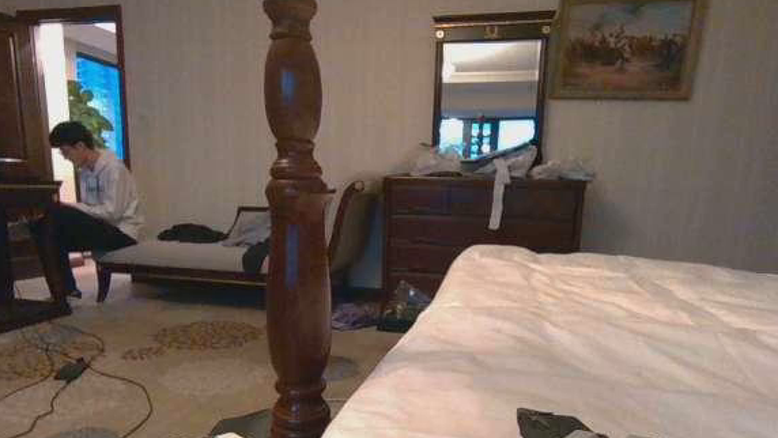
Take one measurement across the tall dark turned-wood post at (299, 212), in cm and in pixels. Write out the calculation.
Real size ~ 7.5 cm
Endpoints: (271, 213), (324, 212)
Size in the image = sqrt((324 - 271)**2 + (213 - 212)**2) = 53 px
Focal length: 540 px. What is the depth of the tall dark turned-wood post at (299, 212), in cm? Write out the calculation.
Depth = focal length * real size / size in the image = 540 * 7.5 / 53 = 76.4 cm
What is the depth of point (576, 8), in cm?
324.9
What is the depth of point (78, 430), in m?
1.787
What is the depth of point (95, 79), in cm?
438.5
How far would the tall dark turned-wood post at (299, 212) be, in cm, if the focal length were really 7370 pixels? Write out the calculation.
Depth = focal length * real size / size in the image = 7370 * 7.5 / 53 = 1042.9 cm
